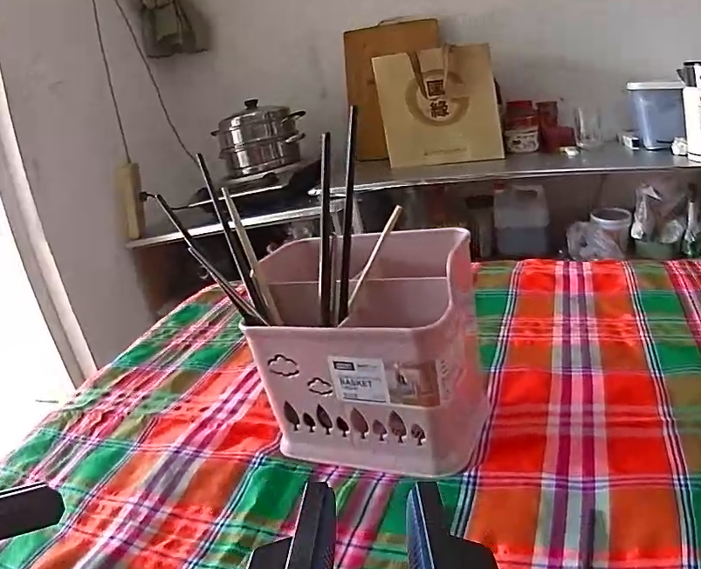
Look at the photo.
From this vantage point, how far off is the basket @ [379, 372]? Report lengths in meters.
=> ~0.32m.
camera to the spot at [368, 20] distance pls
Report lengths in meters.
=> ~1.59m.
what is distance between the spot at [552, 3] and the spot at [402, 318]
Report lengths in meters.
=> ~1.47m.
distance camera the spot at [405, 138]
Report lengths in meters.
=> ~1.42m.
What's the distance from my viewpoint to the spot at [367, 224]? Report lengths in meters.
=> ~1.44m.
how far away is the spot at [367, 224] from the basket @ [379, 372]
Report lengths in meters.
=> ~1.14m.
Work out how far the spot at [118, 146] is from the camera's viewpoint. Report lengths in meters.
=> ~1.54m.
